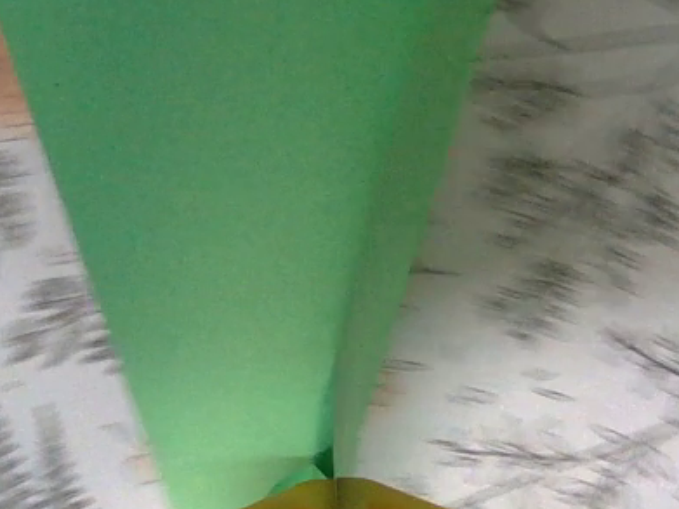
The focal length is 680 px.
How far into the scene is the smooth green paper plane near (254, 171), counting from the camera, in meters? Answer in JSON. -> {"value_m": 0.136}
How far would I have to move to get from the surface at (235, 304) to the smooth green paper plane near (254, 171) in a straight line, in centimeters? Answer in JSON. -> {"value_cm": 2.9}
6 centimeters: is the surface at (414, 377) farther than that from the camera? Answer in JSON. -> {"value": true}
